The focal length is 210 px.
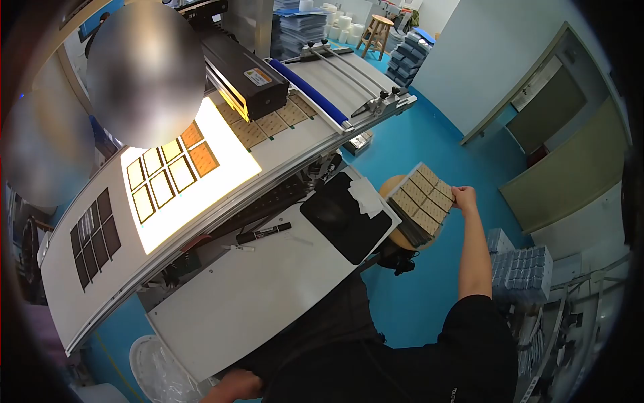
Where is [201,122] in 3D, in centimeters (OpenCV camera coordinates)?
(-29.7, -18.1, 40.1)

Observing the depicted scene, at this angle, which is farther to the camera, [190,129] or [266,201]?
[266,201]

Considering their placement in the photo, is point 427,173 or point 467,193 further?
point 427,173

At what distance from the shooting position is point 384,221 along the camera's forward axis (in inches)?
22.83

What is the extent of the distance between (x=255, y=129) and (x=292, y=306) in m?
0.44

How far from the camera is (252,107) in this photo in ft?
1.00

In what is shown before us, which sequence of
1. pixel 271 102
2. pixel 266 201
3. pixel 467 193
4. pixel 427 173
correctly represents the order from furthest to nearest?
pixel 427 173, pixel 467 193, pixel 266 201, pixel 271 102

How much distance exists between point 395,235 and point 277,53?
5.722ft

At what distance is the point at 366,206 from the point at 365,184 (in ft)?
0.22

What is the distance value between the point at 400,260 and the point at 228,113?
0.89m

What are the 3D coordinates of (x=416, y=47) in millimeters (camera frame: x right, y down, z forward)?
(1044, -1767, 1742)

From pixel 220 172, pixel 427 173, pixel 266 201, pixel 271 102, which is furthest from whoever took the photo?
pixel 427 173

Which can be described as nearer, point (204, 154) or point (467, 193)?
point (204, 154)

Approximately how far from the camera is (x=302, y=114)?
462 millimetres

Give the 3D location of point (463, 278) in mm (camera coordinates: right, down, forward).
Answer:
(337, 195, 399)

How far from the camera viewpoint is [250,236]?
1.547 feet

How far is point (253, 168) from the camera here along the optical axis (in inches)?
15.10

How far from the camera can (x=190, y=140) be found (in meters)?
0.38

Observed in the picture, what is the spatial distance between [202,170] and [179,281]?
1.059ft

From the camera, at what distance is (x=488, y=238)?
1520 mm

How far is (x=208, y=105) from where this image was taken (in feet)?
1.40

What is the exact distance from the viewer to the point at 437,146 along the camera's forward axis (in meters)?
2.04

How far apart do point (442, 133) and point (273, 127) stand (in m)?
2.16
